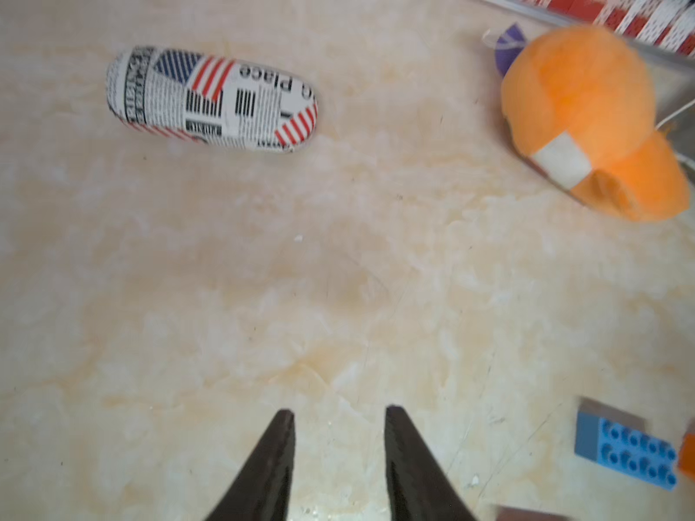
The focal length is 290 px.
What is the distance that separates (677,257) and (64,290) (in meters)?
0.553

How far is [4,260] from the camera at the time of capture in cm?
20.3

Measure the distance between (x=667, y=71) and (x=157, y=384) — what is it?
63.4cm

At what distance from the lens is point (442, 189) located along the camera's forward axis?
0.918 ft

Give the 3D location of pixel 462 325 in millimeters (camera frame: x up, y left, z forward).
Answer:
(-52, -98, 253)

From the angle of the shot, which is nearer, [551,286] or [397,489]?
[397,489]

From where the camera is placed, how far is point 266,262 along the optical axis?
0.774ft

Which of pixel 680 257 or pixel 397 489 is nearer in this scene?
pixel 397 489

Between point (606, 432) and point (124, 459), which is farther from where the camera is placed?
point (606, 432)

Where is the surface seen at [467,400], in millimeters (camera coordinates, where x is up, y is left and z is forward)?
(-105, -96, 240)

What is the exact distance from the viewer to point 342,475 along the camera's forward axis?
0.212 metres

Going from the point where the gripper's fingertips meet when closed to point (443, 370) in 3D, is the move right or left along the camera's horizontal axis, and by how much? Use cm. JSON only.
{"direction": "right", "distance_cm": 8.0}

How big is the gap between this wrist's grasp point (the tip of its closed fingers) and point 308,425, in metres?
0.138

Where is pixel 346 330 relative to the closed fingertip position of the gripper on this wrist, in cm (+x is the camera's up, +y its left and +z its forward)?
(-0.3, -0.2, 14.0)

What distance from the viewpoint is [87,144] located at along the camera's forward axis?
0.760 ft

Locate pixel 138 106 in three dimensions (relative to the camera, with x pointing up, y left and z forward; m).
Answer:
(0.111, 0.161, 0.219)

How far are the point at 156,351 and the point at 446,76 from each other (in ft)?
1.181

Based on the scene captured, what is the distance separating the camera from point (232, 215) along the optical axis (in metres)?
0.240

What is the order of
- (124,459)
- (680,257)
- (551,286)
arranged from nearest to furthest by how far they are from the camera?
(124,459)
(551,286)
(680,257)

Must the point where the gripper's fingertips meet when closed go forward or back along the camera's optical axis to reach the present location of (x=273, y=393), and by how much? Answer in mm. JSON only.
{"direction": "forward", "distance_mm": 120}

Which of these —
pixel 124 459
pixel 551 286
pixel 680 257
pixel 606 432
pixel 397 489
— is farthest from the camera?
pixel 680 257

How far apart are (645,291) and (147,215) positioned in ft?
1.500

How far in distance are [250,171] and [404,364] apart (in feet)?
0.652

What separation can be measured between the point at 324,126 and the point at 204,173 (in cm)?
11.5

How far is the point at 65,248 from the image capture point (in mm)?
212

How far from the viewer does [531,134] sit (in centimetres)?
25.3

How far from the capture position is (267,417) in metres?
0.212
